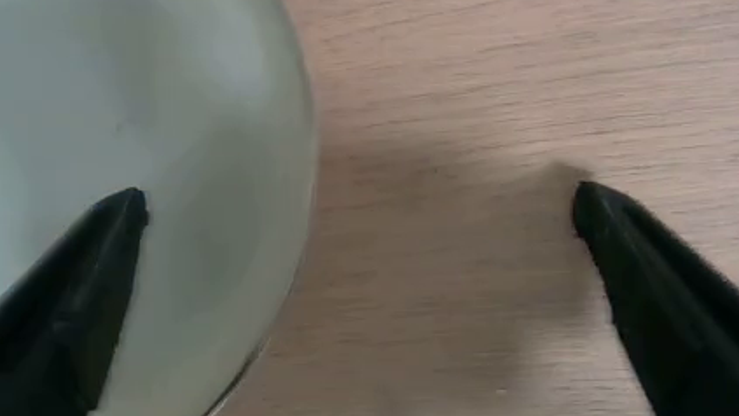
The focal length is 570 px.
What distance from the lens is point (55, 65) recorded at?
142mm

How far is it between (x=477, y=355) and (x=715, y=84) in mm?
87

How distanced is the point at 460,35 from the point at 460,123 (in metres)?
0.02

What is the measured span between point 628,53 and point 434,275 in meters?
0.07

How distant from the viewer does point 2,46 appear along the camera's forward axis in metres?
0.14

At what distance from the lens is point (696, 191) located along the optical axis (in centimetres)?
14.4

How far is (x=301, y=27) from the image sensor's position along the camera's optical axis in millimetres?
145

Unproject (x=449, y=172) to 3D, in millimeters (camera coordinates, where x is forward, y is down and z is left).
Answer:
(145, -9, -20)

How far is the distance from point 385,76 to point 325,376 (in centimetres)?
7.8

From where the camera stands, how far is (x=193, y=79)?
13.9cm

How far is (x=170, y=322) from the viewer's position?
13.6 cm

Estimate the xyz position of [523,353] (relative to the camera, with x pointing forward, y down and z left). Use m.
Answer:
(0.143, 0.036, -0.037)

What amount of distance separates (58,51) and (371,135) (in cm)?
8.5

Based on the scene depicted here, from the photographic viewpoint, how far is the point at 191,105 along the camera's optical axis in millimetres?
139

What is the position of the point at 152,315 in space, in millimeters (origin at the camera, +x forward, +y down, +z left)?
(137, 27, 54)

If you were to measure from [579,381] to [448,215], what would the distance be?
51 millimetres

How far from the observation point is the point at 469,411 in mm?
143

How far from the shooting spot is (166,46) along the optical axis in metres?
0.14
